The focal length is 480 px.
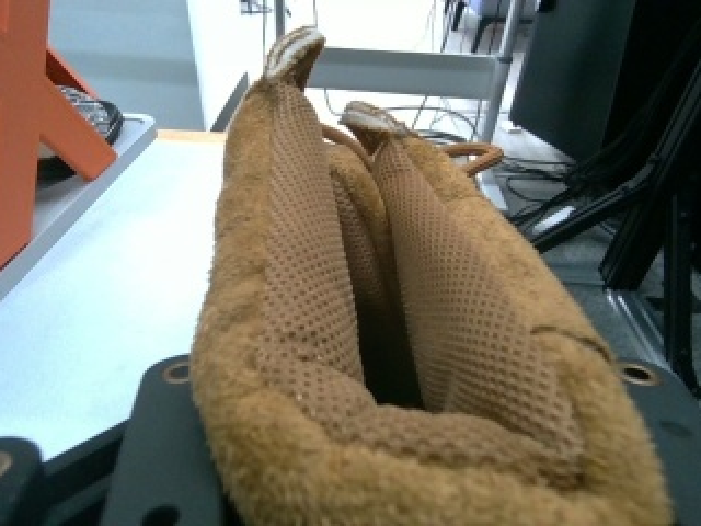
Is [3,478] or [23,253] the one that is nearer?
[3,478]

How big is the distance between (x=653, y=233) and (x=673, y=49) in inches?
17.29

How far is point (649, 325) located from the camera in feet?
3.76

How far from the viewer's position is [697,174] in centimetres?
104.4

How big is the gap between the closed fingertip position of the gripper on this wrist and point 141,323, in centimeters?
16.5

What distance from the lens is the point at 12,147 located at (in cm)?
23.7

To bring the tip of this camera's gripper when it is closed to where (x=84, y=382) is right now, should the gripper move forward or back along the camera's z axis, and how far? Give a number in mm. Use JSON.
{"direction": "forward", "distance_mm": 92}

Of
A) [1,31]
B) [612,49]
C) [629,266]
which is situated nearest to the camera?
[1,31]

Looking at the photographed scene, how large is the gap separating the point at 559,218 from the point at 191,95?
1301 mm

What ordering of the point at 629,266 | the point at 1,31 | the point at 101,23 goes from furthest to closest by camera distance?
the point at 101,23
the point at 629,266
the point at 1,31

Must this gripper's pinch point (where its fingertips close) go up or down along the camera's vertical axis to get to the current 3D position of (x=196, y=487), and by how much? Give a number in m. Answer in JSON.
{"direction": "down", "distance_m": 0.021}

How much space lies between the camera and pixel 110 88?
5.322ft

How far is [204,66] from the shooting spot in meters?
1.68

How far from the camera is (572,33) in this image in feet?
4.95

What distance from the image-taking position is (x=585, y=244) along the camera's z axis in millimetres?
1415

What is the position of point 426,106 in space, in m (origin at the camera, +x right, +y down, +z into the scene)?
(0.344, -0.718, 2.188)

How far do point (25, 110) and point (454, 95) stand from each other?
1.59 meters

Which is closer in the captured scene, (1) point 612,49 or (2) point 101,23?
(1) point 612,49

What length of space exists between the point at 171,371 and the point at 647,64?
143.9cm

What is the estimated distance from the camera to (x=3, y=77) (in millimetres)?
227

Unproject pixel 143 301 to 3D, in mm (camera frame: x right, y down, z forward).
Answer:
(-108, 20, 246)

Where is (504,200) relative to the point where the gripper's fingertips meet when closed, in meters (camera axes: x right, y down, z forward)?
(0.523, -0.221, 1.536)

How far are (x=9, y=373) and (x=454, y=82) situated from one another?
5.411ft

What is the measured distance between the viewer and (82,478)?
0.07 m

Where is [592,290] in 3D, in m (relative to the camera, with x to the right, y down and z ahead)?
(0.626, 0.071, 1.249)

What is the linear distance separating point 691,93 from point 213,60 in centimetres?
152.6
